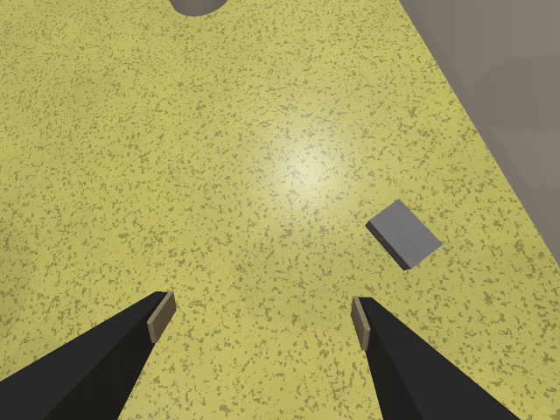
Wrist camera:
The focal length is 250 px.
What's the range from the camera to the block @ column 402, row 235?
approx. 11.8 centimetres
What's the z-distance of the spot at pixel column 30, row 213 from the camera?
approx. 15.6 centimetres
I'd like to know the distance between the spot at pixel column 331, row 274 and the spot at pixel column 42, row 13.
approx. 33.1 centimetres
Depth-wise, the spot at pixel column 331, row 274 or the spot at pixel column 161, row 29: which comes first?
the spot at pixel column 331, row 274
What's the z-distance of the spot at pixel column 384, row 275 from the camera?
approx. 12.3 centimetres
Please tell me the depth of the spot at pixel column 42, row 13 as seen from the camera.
approx. 22.3 centimetres
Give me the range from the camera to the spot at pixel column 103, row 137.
approx. 16.9 centimetres
